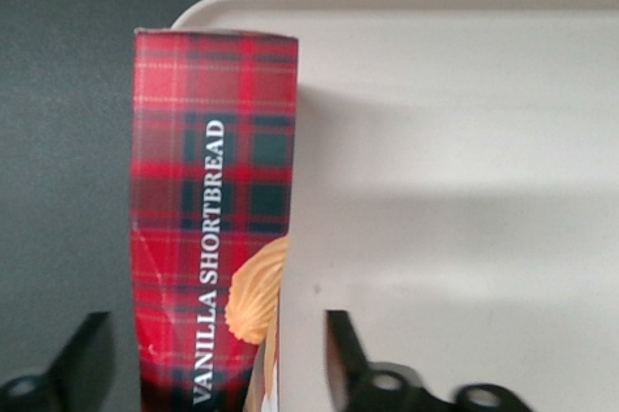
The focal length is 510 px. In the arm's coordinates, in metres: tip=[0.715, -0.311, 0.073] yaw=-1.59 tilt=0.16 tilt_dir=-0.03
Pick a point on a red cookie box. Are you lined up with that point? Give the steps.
Red cookie box: pixel (210, 236)
Spot straight below the gripper: (214, 325)
Offset right in the picture ~ 0.002 m
Offset up in the picture ~ 0.035 m
Picture right, in the arm's axes = (cos(yaw), sin(yaw)) = (cos(-1.59), sin(-1.59)) = (-0.019, -1.000)
Picture up, in the arm's axes = (-sin(yaw), cos(yaw)) = (1.000, -0.019)
Move = offset right * picture right + offset up * picture up = 0.002 * (-0.019, -1.000) + 0.035 * (1.000, -0.019) = (0.035, -0.003) m
Goal = tip + move = (0.715, -0.311) + (0.035, -0.003) = (0.750, -0.314) m
Distance to move = sqrt(0.035**2 + (-0.003)**2) = 0.035 m
Lined up (within 0.02 m)? 0.035 >= 0.02, so no
